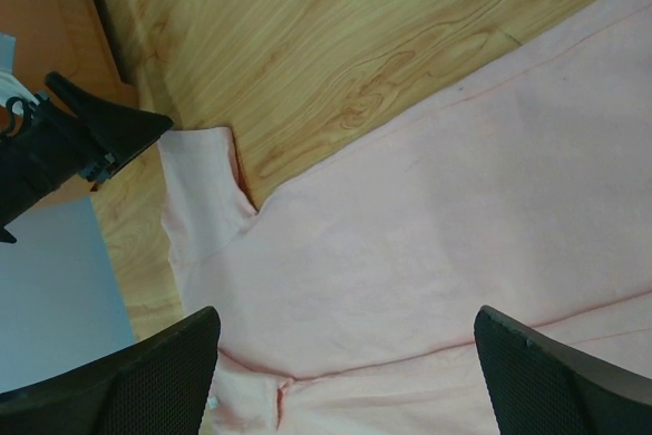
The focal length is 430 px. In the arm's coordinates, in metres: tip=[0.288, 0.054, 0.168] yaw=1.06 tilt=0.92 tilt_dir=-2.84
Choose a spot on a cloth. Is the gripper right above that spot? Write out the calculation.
Cloth: at (541, 191)
Going straight down, the gripper lands at: (529, 236)
Error right in the picture ≈ 0.003 m
Error up in the picture ≈ 0.027 m
Picture right, in the arm's axes = (cos(yaw), sin(yaw)) = (cos(1.06), sin(1.06)) = (0.489, 0.872)
Picture up, in the arm's axes = (-sin(yaw), cos(yaw)) = (-0.872, 0.489)
Move = error right · picture right + error up · picture up = 0.003 · (0.489, 0.872) + 0.027 · (-0.872, 0.489) = (-0.022, 0.016) m
New position = tip + move = (0.288, 0.054) + (-0.022, 0.016) = (0.266, 0.070) m
Distance to move = √((-0.022)² + 0.016²) = 0.027 m
Lined up (within 0.02 m)? 0.027 ≥ 0.02, so no
